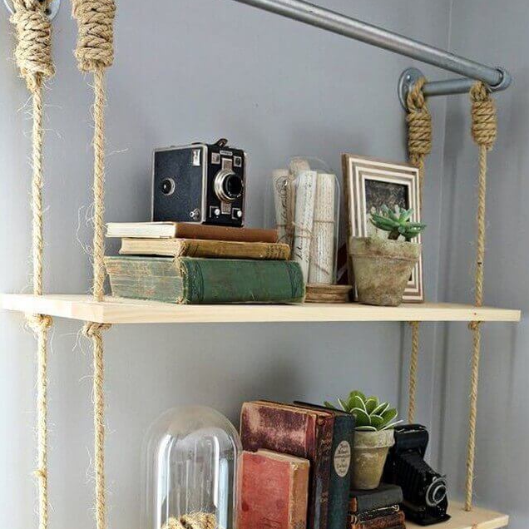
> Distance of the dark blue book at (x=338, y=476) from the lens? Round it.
Looks like 65 inches.
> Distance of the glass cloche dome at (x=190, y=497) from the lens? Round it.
Looks like 64 inches.
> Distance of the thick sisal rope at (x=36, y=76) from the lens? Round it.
Looks like 57 inches.
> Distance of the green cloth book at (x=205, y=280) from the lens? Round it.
Looks like 56 inches.
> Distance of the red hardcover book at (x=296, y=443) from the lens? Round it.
Looks like 64 inches.
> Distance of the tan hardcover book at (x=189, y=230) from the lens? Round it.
Looks like 57 inches.
